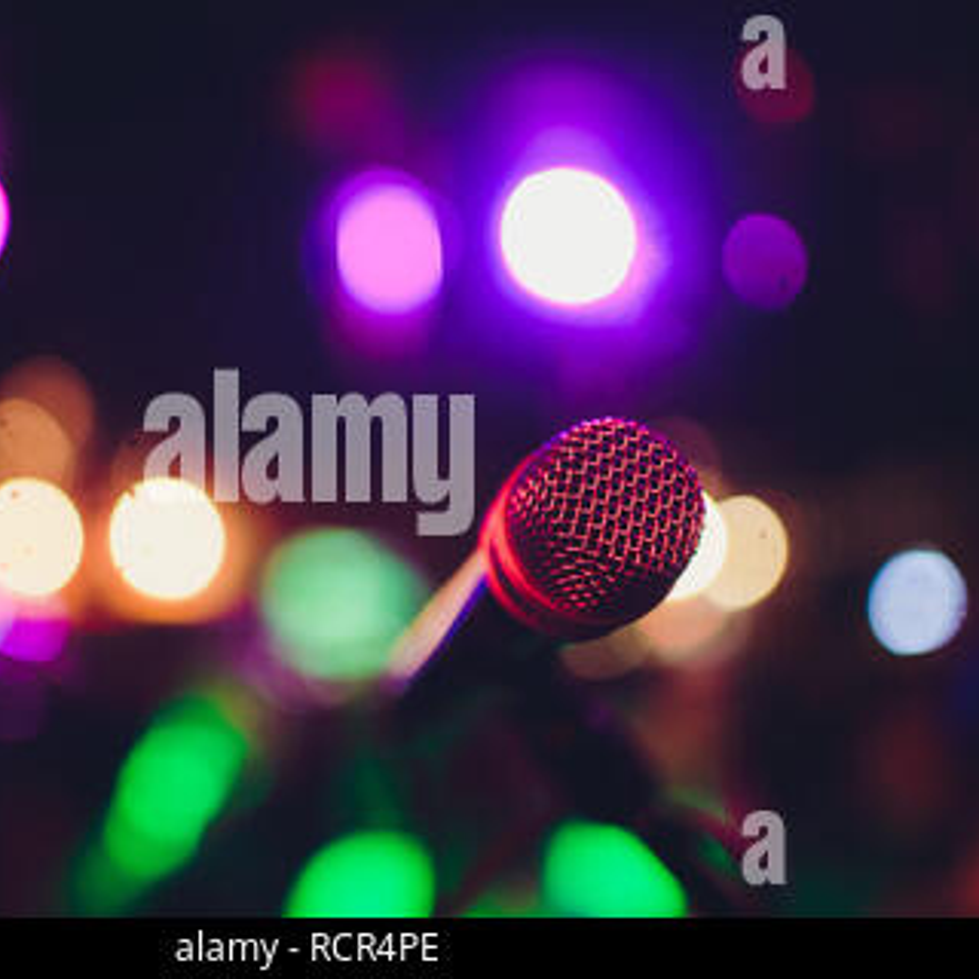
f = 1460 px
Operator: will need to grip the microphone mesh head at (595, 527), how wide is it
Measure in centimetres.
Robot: The microphone mesh head at (595, 527): about 5.2 cm.
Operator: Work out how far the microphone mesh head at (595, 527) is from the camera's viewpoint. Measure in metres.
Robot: That's 0.329 m.
